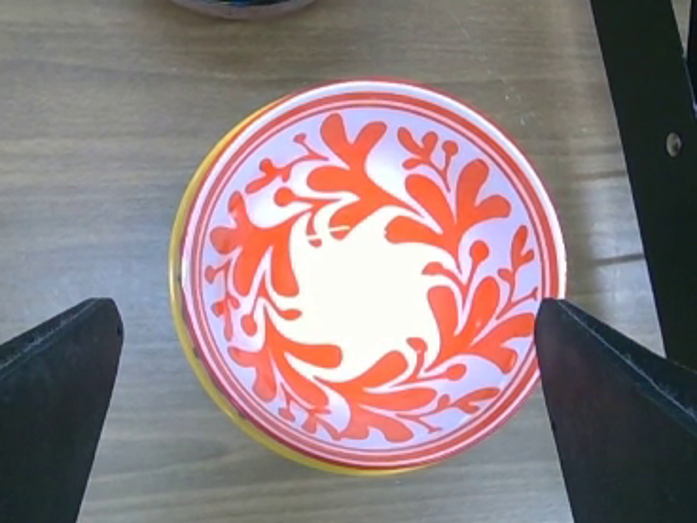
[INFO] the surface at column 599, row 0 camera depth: 29.3 cm
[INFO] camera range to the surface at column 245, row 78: 30.5 cm
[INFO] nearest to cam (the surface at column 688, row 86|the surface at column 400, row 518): The surface at column 688, row 86
